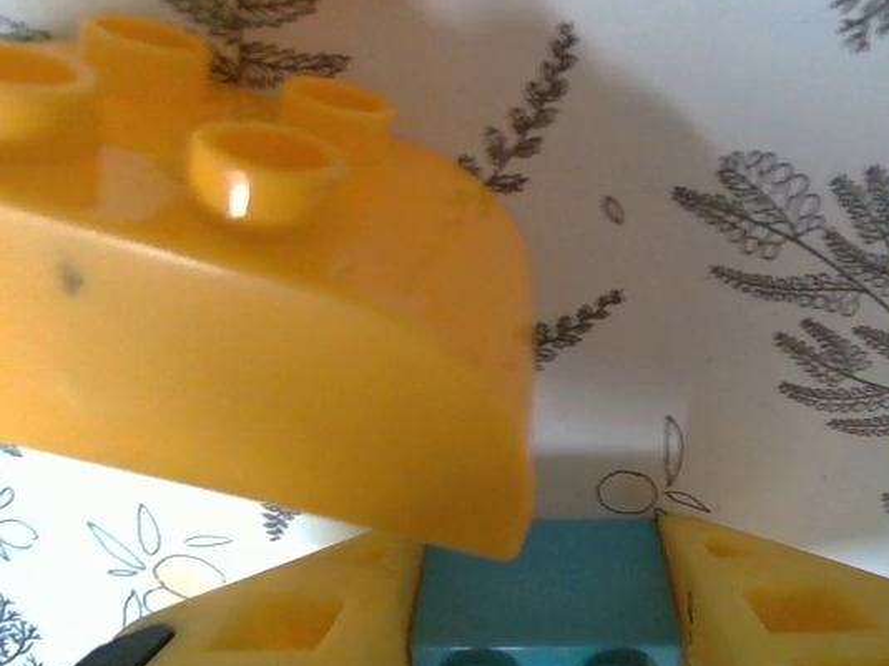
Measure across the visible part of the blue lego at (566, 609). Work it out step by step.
True span ~ 3.1 cm
Endpoints: (416, 609), (675, 609)
Span in pixels = 675 - 416 = 259 px
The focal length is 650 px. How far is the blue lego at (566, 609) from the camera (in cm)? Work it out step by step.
Depth = focal length * true span / span in pixels = 650 * 3.1 / 259 = 7.8 cm
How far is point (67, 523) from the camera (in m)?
0.092
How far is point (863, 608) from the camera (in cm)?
6.5
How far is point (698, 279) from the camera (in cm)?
7.2
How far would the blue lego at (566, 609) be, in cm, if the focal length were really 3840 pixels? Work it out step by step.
Depth = focal length * true span / span in pixels = 3840 * 3.1 / 259 = 46.0 cm
